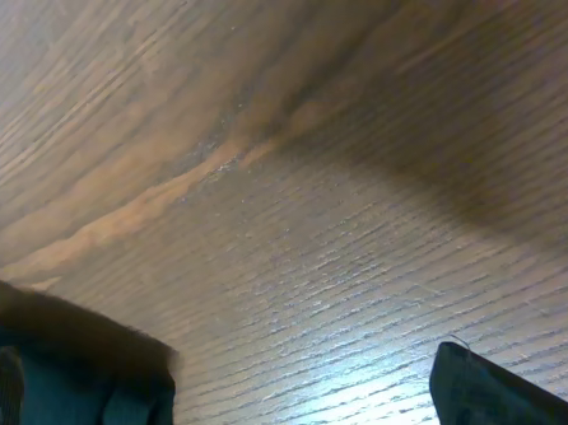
For alignment with the dark fabric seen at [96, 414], is a rightward move of the end effector required? Write 1 for yes and 0 for no. 0
How far away from the viewer does the dark fabric sit? Answer in a sentence. That's 211 millimeters.
